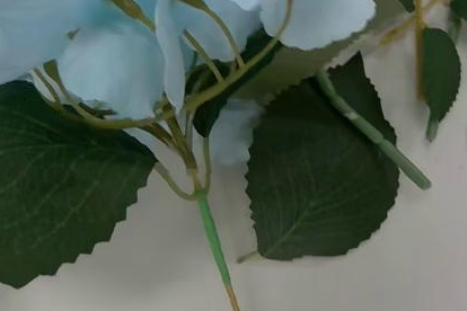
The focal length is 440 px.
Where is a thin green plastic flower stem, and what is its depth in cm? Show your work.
Location: (324, 81)
Edges: (315, 74), (426, 190)
Size in pixels = √((426 − 315)² + (190 − 74)²) = 161 px
Real size ≈ 8.0 cm
Distance from the camera = focal length × real size / size in pixels = 440 × 8.0 / 161 = 21.9 cm
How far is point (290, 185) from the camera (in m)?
0.203
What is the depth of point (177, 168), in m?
0.216
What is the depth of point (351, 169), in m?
0.210
